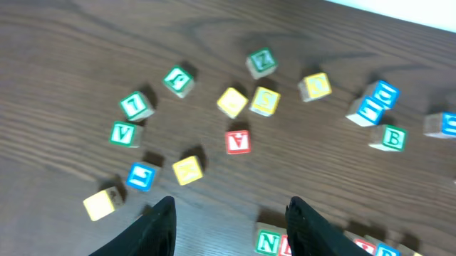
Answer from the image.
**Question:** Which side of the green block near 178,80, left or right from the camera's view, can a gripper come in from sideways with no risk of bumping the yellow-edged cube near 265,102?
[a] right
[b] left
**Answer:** [b]

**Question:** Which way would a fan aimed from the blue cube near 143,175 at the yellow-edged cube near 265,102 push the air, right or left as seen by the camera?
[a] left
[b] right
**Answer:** [b]

